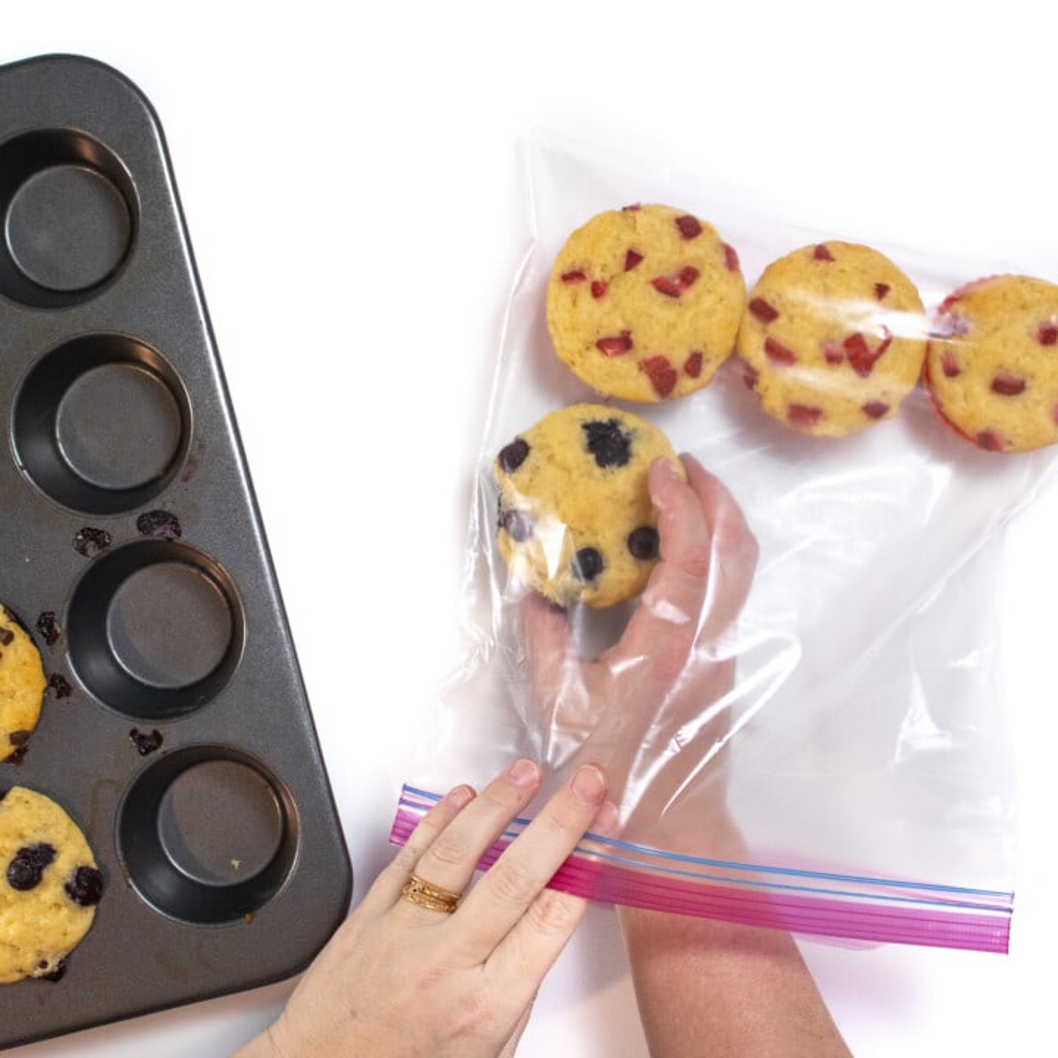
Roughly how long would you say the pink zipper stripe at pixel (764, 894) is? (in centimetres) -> Probably 22.9 cm.
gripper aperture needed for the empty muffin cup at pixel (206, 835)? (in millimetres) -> 73 mm
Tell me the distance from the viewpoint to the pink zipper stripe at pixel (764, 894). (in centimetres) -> I'd say 58.5 cm.
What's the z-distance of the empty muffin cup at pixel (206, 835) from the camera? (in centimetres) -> About 66.1 cm.
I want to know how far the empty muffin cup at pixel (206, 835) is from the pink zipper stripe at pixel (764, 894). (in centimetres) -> approx 23.3 cm
